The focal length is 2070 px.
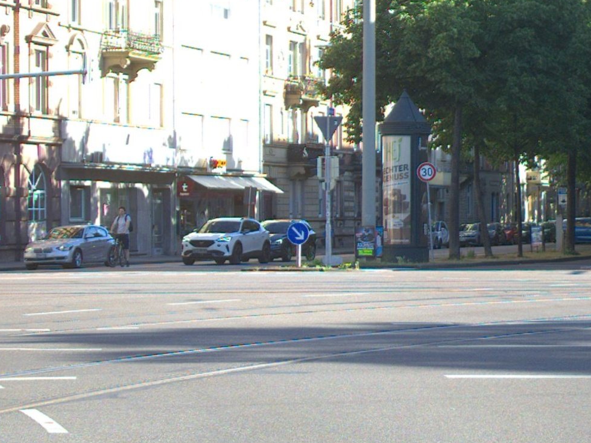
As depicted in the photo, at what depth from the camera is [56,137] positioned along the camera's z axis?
74731mm

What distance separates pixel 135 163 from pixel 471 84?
1682 cm

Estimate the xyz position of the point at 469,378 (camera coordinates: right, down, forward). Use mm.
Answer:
(1413, 1273, 16753)

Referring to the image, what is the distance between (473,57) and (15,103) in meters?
16.4

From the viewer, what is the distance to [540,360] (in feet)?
61.5

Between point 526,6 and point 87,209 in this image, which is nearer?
point 526,6

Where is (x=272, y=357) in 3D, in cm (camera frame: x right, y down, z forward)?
(-21, 123, 1883)

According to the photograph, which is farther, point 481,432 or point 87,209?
point 87,209

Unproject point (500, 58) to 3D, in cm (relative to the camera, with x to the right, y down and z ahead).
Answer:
(698, -554, 7031)

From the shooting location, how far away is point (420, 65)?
6843 cm

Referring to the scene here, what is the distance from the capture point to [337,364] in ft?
59.1

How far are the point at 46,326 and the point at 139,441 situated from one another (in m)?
11.4

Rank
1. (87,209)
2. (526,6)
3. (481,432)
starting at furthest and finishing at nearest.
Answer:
1. (87,209)
2. (526,6)
3. (481,432)

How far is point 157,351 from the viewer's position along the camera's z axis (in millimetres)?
19648

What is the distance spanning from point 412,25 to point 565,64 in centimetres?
528

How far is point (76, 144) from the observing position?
76852mm

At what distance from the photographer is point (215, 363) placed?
17936mm

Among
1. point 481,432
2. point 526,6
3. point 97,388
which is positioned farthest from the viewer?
point 526,6

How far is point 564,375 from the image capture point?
679 inches

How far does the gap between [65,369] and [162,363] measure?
0.97 metres

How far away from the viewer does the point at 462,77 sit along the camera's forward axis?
67.3 meters

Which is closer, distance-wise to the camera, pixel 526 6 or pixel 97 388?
pixel 97 388

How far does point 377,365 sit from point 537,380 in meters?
1.78
